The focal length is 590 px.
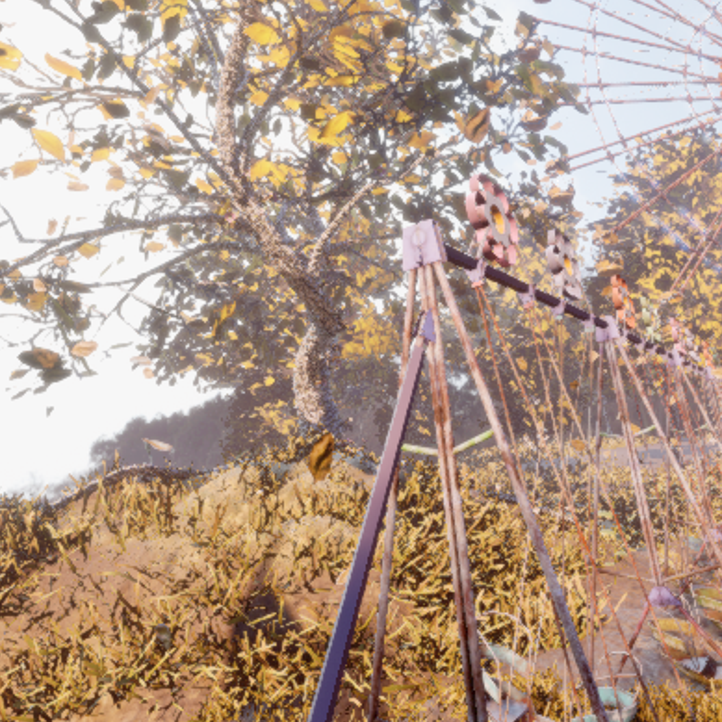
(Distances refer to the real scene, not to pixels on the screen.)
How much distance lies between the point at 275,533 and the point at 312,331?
10.2 metres

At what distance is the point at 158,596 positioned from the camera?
14.8m

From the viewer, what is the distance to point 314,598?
45.8ft

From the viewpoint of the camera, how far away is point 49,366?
322 inches

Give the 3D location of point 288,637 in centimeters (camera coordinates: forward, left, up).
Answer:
(1355, 135, -562)

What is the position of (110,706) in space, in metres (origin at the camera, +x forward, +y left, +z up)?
(13.03, 4.54, -6.37)

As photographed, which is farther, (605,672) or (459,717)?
(605,672)

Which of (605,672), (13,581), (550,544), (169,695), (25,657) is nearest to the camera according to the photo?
(605,672)

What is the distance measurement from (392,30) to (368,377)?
48.4 m

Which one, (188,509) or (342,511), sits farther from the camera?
(188,509)

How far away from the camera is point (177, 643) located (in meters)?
13.7

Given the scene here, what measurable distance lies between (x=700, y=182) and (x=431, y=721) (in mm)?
72990

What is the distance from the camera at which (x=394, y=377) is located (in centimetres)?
6273

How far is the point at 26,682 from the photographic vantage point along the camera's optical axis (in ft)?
44.2

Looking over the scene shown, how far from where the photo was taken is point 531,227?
2917 cm

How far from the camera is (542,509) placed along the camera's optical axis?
2216cm

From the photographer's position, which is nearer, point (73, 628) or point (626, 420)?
point (626, 420)

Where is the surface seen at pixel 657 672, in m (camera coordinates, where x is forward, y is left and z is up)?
(11.38, -5.71, -5.89)

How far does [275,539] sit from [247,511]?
3388 millimetres

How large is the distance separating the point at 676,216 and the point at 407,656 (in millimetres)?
69800

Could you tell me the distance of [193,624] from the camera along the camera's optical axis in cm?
1347

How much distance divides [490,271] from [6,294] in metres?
17.3

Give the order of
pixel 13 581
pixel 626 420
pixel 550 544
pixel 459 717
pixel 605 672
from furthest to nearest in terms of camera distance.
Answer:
pixel 550 544 > pixel 13 581 > pixel 605 672 > pixel 459 717 > pixel 626 420
